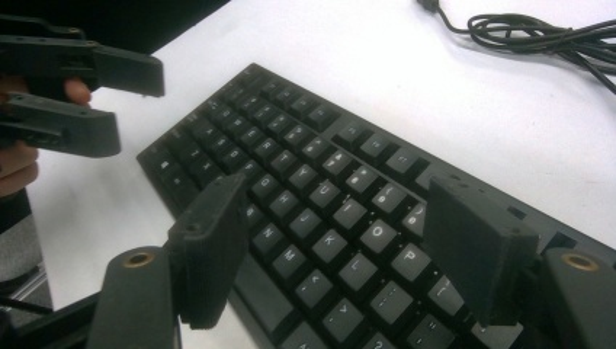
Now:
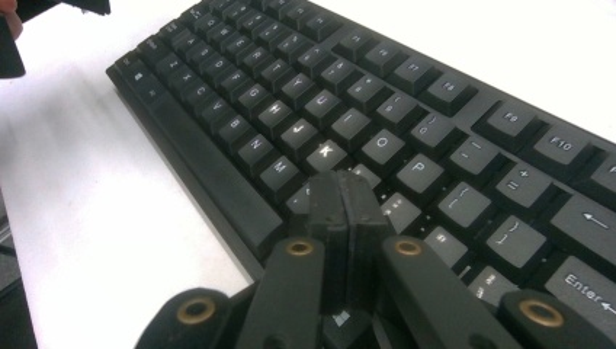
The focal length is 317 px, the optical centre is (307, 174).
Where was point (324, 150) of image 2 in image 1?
[328, 239]
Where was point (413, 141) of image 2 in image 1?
[404, 231]
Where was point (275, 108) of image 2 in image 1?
[284, 197]
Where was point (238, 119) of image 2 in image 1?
[253, 208]
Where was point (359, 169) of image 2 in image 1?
[357, 259]
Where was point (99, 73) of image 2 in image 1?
[131, 159]
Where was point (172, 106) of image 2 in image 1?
[194, 194]
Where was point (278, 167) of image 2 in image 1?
[288, 256]
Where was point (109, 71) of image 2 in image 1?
[139, 158]
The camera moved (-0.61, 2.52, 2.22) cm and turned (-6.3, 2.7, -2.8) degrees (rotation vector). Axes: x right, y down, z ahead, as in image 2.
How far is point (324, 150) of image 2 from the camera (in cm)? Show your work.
In image 1: (328, 239)
Lens distortion: small
Corrected for the turn = (328, 239) rotated by (6.3, -2.7, 2.8) degrees = (311, 204)
Disparity in y = 204 - 150 = 54 px
Pixels from centre = 204 - 174 = 30 px
Depth = (focal length * move down - pixels from centre * move ahead) / disparity = (317 * 2.52 - 30 * 2.22) / 54 = (798.84 - 66.6) / 54 = 732.24 / 54 = 13.6 cm
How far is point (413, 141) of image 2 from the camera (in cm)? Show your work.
In image 1: (404, 231)
Lens distortion: small
Corrected for the turn = (404, 231) rotated by (6.3, -2.7, 2.8) degrees = (385, 199)
Disparity in y = 199 - 141 = 58 px
Pixels from centre = 199 - 174 = 25 px
Depth = (focal length * move down - pixels from centre * move ahead) / disparity = (317 * 2.52 - 25 * 2.22) / 58 = (798.84 - 55.5) / 58 = 743.34 / 58 = 12.8 cm
